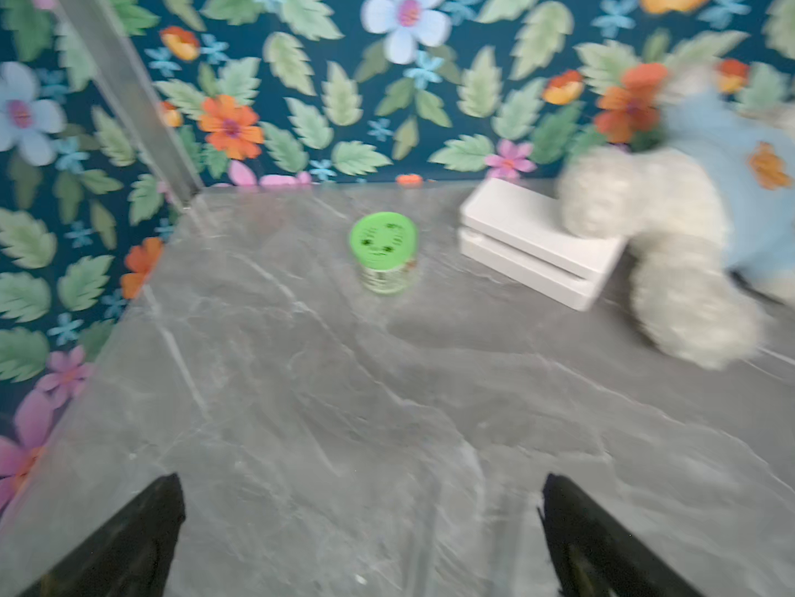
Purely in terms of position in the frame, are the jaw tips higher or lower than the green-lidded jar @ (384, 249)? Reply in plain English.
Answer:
In the frame, the jaw tips appear lower than the green-lidded jar @ (384, 249).
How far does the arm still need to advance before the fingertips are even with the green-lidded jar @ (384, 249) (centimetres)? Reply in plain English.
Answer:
27.9 cm.
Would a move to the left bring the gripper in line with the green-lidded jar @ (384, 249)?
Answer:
No
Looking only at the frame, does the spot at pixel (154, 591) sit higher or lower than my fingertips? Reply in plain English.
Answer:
In the frame, the spot at pixel (154, 591) appears lower than the fingertips.
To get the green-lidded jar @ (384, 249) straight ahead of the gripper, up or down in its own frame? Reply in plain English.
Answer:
You'd move down.
